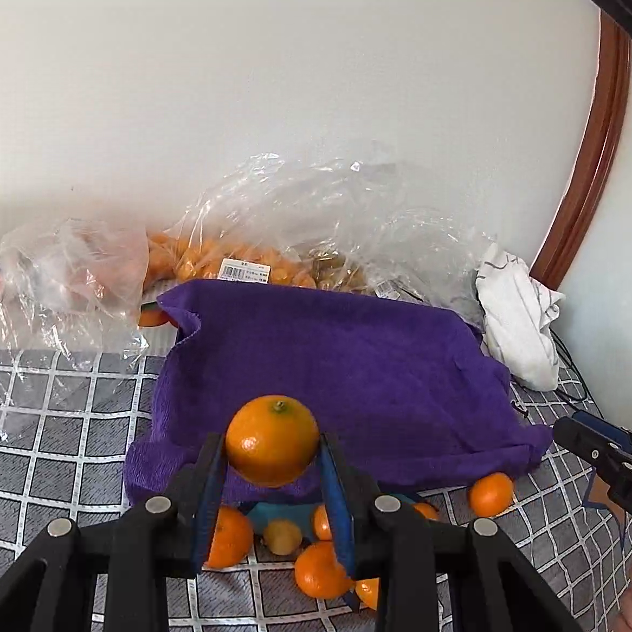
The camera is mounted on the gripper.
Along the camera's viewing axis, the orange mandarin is 10.2 centimetres out.
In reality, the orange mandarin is 3.0 centimetres wide.
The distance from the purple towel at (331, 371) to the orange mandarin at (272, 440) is 22.2 centimetres.
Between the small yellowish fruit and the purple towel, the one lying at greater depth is the purple towel.
